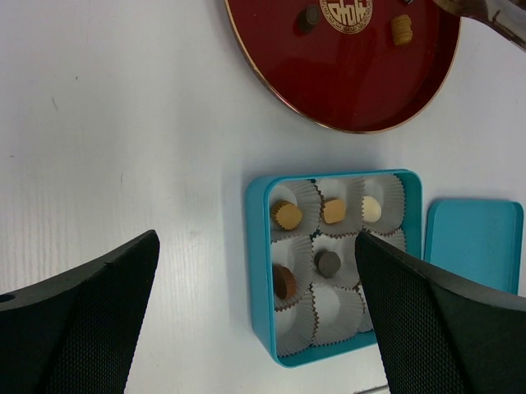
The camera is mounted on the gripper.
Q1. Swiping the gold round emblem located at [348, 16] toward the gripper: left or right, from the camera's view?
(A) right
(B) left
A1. B

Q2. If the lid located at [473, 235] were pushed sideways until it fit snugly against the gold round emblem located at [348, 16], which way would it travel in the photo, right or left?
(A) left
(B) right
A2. A

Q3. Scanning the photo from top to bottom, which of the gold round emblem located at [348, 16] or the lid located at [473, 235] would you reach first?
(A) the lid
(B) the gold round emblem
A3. B

